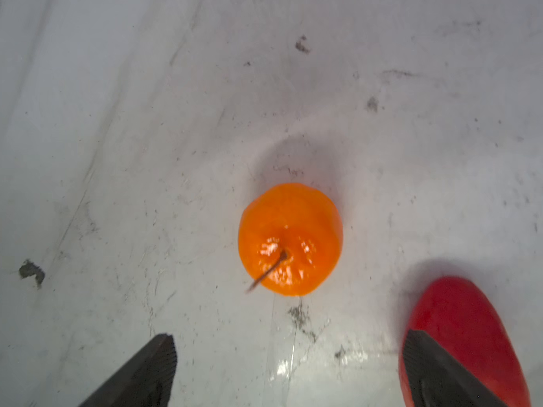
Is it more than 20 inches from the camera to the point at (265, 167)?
no
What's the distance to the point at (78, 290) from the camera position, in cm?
24.8 centimeters
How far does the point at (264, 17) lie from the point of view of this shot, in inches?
6.6 inches
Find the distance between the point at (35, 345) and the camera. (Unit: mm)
275 millimeters
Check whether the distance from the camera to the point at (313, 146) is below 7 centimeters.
no
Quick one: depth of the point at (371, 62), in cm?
15.2 centimeters
